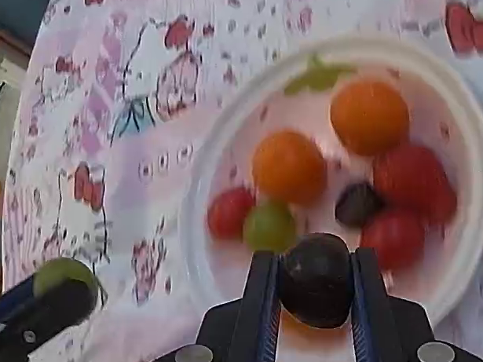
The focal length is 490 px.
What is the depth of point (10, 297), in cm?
18.4
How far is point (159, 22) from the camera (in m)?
0.438
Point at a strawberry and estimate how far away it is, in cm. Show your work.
Pixel: (410, 177)
Endpoints: (375, 160), (456, 198)
Size in pixels = sqrt((456 - 375)^2 + (198 - 160)^2) = 89 px
True size: about 4.6 cm
Distance = focal length * true size / size in pixels = 490 * 4.6 / 89 = 25.3 cm
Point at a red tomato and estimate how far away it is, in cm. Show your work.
Pixel: (226, 213)
Endpoints: (218, 239), (239, 186)
Size in pixels = sqrt((239 - 218)^2 + (239 - 186)^2) = 57 px
True size: about 3.6 cm
Distance = focal length * true size / size in pixels = 490 * 3.6 / 57 = 30.9 cm
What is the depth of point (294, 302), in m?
0.114
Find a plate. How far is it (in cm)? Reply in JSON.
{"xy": [292, 96], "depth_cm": 31.7}
